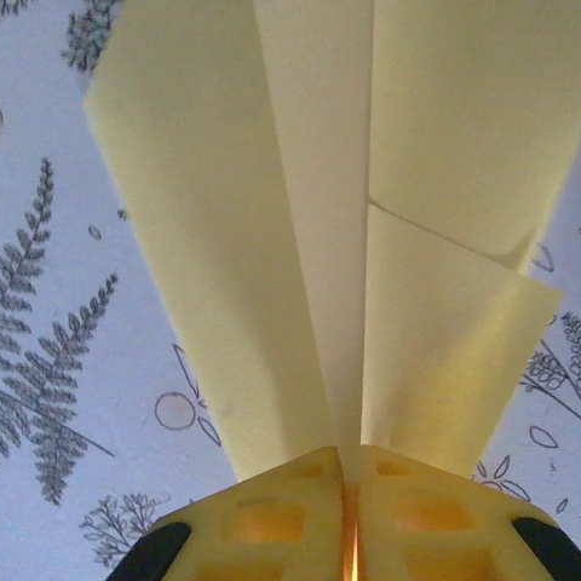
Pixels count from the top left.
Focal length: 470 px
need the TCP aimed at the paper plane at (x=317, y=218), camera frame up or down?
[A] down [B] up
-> B
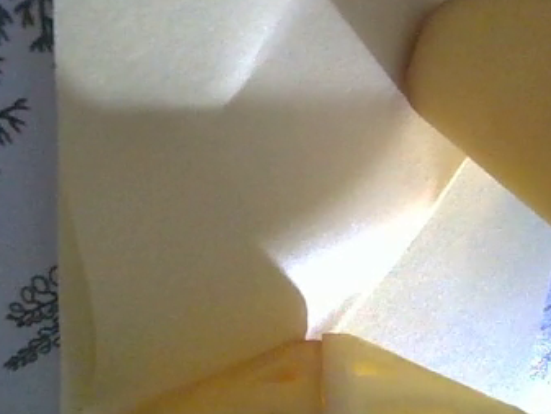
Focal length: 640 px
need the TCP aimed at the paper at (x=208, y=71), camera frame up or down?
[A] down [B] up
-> B
